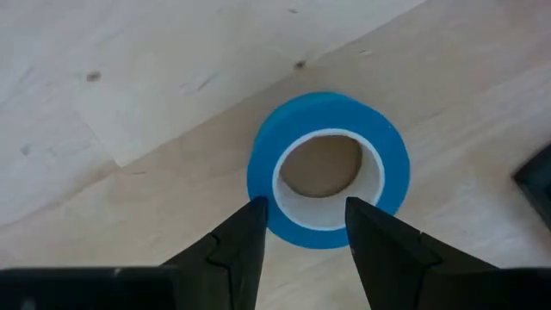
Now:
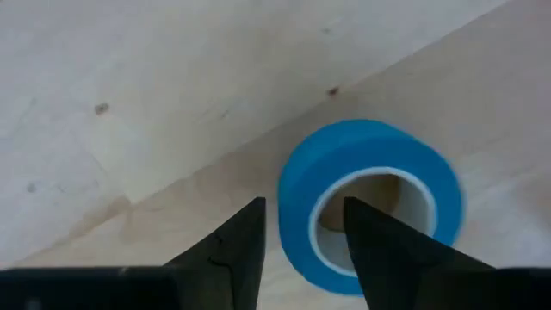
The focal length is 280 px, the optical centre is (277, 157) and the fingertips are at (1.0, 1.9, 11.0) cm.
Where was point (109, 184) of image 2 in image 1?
[99, 148]
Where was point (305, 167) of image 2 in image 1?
[271, 128]
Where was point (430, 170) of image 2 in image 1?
[379, 133]
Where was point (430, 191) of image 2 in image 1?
[377, 152]
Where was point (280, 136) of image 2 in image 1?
[254, 105]
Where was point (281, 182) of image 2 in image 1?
[252, 145]
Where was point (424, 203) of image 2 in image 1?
[374, 164]
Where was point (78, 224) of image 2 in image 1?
[68, 186]
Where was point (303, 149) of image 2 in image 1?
[272, 115]
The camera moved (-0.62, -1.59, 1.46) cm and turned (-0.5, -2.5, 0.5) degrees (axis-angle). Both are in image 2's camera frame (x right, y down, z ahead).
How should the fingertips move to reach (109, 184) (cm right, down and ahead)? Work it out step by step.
Same point in image 1: (99, 148)
Lens distortion: small
With the camera's turn undone = (99, 148) rotated by (0.5, 2.5, -0.5) degrees = (116, 147)
Parallax in y = 147 - 184 = -37 px
Pixels from centre = 147 - 157 = -10 px
Depth = (focal length × move down - pixels from centre × move ahead) / parallax = (280 × (-1.59) - (-10) × 1.46) / (-37) = (-445.2 - (-14.6)) / (-37) = -430.6 / (-37) = 11.6 cm
Right of the camera = (x - centre x) × depth / focal length = (109 - 277) × 11.6 / 280 = -7.0 cm
Down from the camera = (y - centre y) × depth / focal length = (184 - 157) × 11.6 / 280 = 1.1 cm
From the fingertips = (right, down, depth) - fingertips = (-7.0, 1.1, 11.6) - (1.0, 1.9, 11.0) = (-8.0, -0.8, 0.6) cm
If I closed now, would that point be between the fingertips? no
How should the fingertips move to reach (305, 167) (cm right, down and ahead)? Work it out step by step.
Same point in image 1: (271, 128)
Lens distortion: small
With the camera's turn undone = (271, 128) rotated by (0.5, 2.5, -0.5) degrees = (283, 126)
Parallax in y = 126 - 167 = -41 px
Pixels from centre = 126 - 157 = -31 px
Depth = (focal length × move down - pixels from centre × move ahead) / parallax = (280 × (-1.59) - (-31) × 1.46) / (-41) = (-445.2 - (-45.26)) / (-41) = -399.94 / (-41) = 9.8 cm
Right of the camera = (x - centre x) × depth / focal length = (305 - 277) × 9.8 / 280 = 1.0 cm
Down from the camera = (y - centre y) × depth / focal length = (167 - 157) × 9.8 / 280 = 0.3 cm
From the fingertips = (right, down, depth) - fingertips = (1.0, 0.3, 9.8) - (1.0, 1.9, 11.0) = (0.0, -1.6, -1.2) cm
If I closed now, would that point be between the fingertips? no
